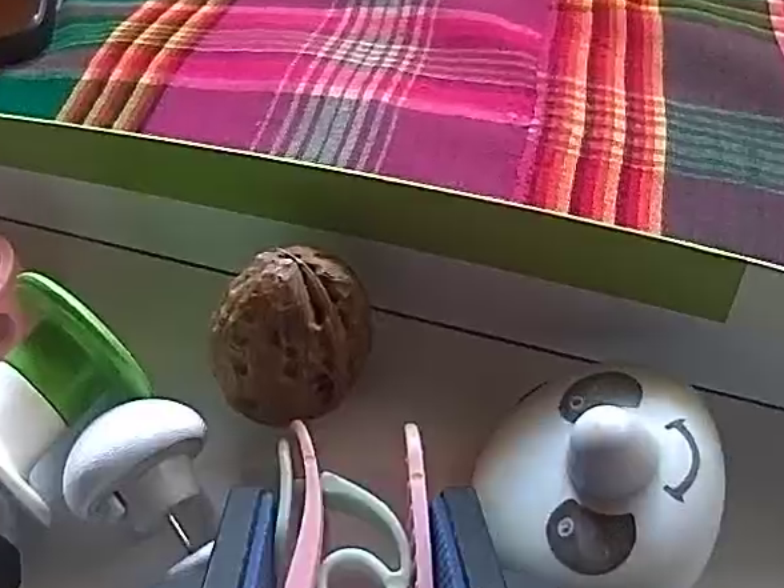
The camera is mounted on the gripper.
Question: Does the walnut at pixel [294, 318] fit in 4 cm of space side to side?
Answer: yes

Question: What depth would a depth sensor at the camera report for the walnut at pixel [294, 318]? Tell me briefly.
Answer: Close to 12.7 cm.

